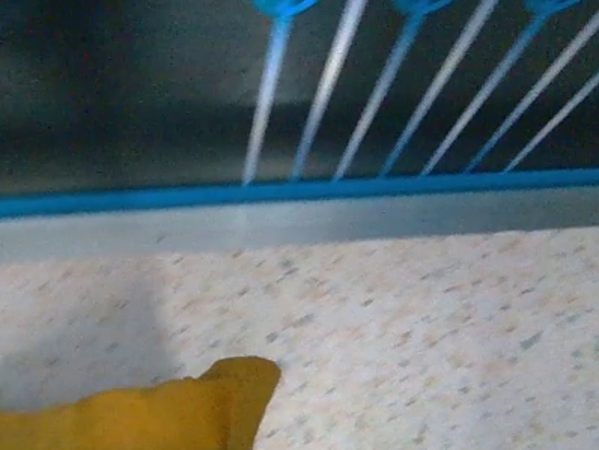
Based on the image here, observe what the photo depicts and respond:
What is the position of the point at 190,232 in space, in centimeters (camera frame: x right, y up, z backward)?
(-4.0, -0.3, -21.1)

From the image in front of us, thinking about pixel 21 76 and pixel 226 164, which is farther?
pixel 226 164

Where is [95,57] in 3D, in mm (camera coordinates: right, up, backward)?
(-55, 45, -157)

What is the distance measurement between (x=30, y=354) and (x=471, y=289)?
0.510ft

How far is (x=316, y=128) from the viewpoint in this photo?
0.207 meters

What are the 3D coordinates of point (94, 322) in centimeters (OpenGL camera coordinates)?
(-6.8, -3.2, -18.8)

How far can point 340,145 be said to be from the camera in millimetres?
219

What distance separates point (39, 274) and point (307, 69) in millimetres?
110

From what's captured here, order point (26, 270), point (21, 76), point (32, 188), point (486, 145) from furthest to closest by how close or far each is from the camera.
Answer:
point (486, 145)
point (32, 188)
point (26, 270)
point (21, 76)

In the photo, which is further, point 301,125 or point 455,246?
point 455,246

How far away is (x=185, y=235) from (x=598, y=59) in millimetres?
144

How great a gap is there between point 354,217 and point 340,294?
3.3cm

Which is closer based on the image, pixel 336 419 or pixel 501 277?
pixel 336 419

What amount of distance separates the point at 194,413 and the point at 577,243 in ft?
0.528

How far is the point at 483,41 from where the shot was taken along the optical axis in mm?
179

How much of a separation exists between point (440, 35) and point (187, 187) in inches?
4.12

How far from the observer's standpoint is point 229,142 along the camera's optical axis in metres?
0.206

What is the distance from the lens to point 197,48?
161 mm

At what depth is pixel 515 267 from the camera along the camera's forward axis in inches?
9.01

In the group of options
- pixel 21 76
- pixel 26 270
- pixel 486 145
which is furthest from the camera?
pixel 486 145

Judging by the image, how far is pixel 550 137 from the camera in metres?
0.239

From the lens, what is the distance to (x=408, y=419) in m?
0.197

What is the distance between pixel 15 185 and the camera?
20.7 centimetres
